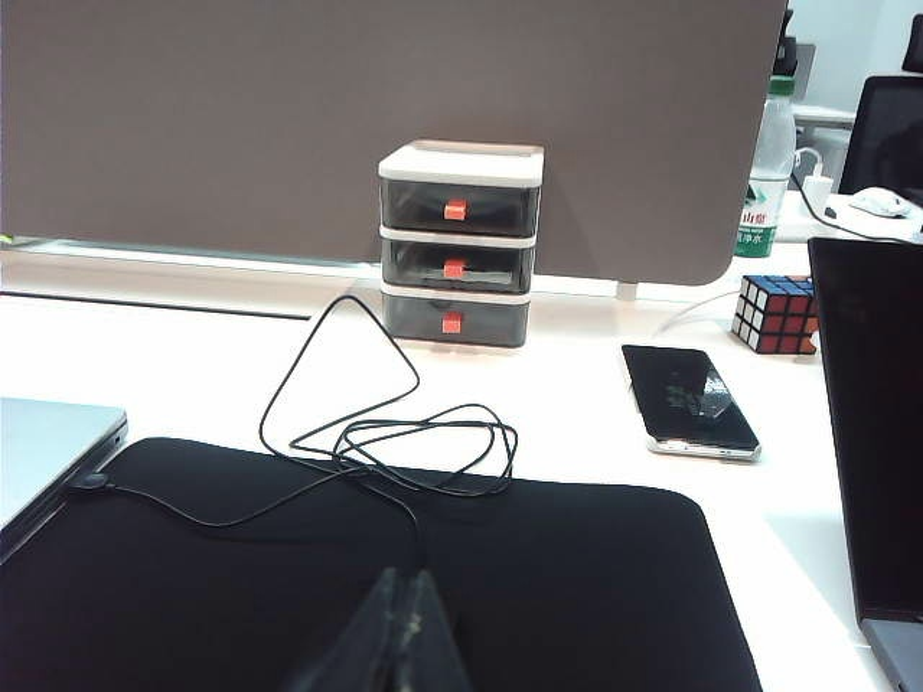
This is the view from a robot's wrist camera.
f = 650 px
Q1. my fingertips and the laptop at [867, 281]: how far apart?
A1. 32.9 centimeters

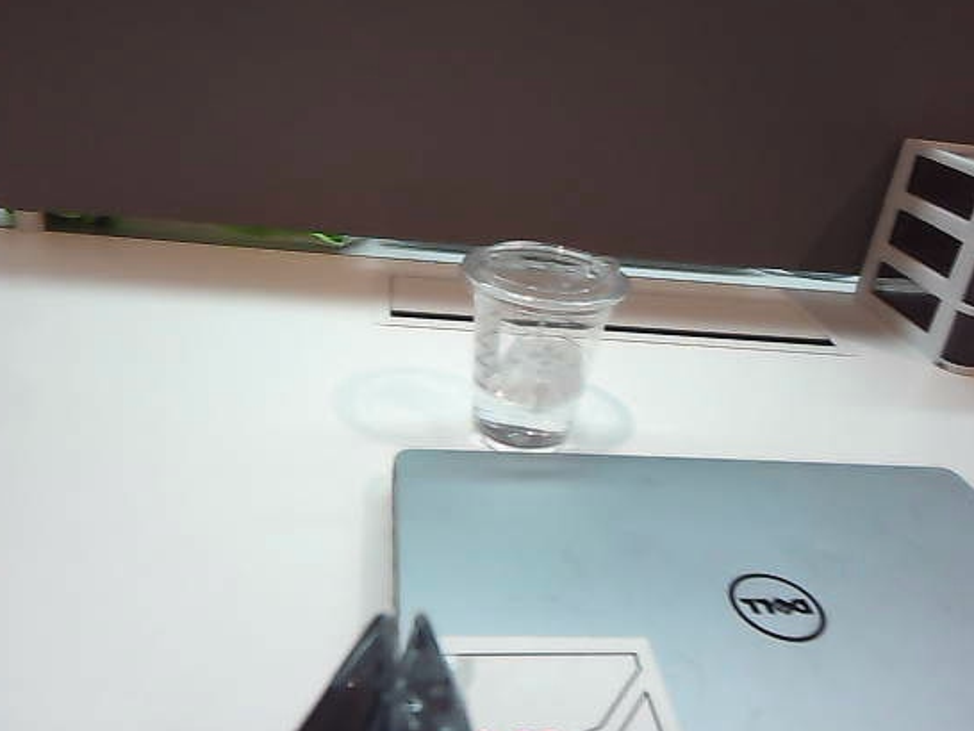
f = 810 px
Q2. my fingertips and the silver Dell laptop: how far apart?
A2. 31.1 centimeters

